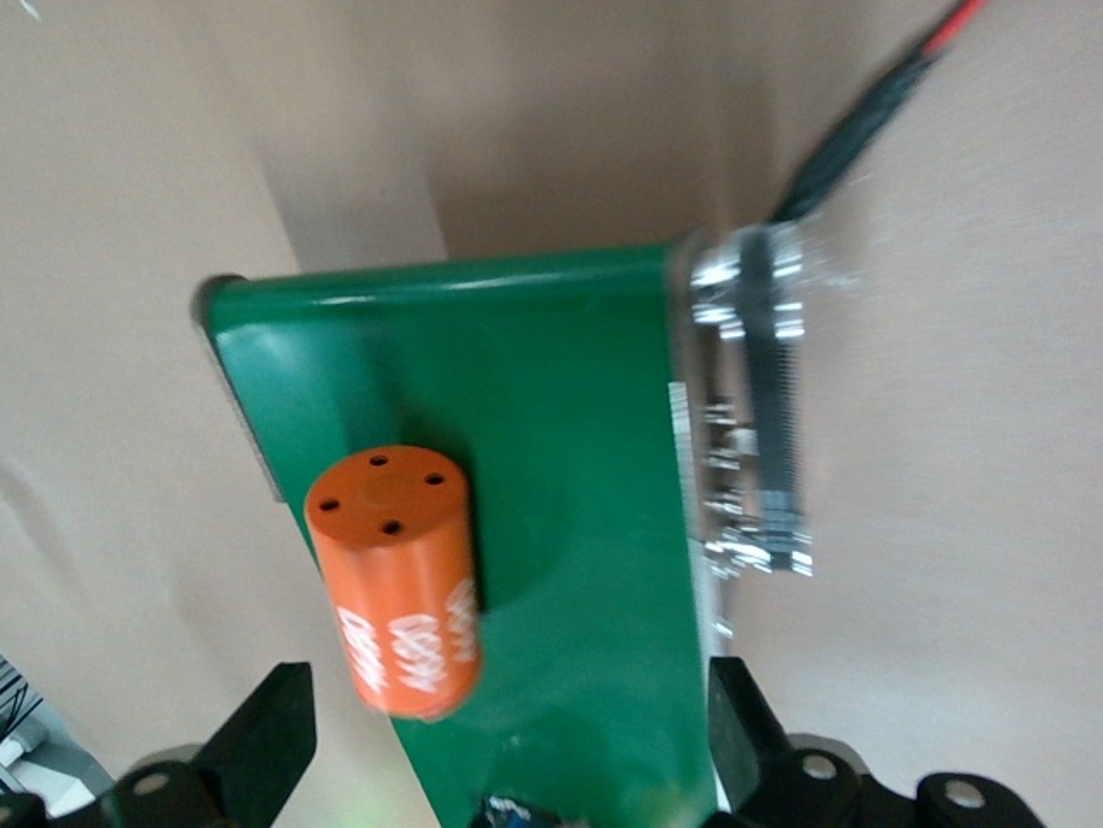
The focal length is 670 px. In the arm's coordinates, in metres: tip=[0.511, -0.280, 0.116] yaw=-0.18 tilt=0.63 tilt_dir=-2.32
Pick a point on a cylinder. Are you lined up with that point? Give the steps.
Cylinder: at (400, 578)
Where the gripper would land if lowered vertically: (580, 540)
Error right in the picture ≈ -0.039 m
Error up in the picture ≈ 0.006 m, ignoring height (the point only appears below the landing spot because of the viewpoint)
Picture right, in the arm's axes = (cos(yaw), sin(yaw)) = (cos(-0.18), sin(-0.18)) = (0.984, -0.179)
Picture up, in the arm's axes = (-sin(yaw), cos(yaw)) = (0.179, 0.984)
Move = error right × picture right + error up × picture up = -0.039 × (0.984, -0.179) + 0.006 × (0.179, 0.984) = (-0.037, 0.013) m
New position = tip + move = (0.511, -0.280) + (-0.037, 0.013) = (0.474, -0.267) m
Distance to move = √((-0.037)² + 0.013²) = 0.039 m
Lined up (within 0.02 m)? 0.039 ≥ 0.02, so no
